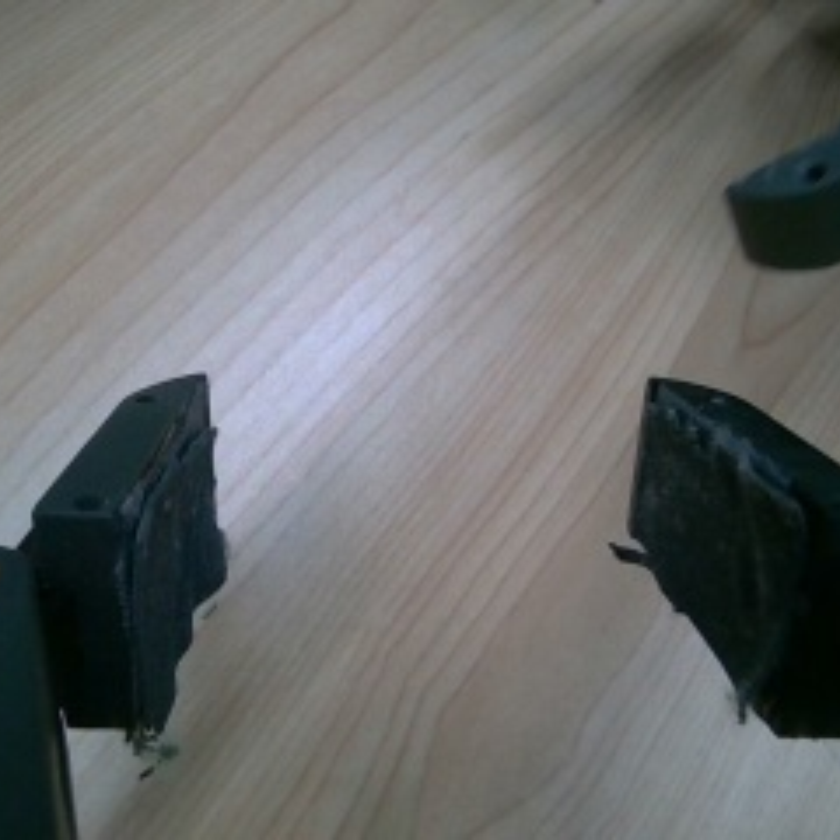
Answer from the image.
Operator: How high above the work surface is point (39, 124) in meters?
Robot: roughly 0.000 m
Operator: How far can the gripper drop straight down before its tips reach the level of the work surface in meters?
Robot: roughly 0.035 m
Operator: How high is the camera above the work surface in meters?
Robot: roughly 0.136 m
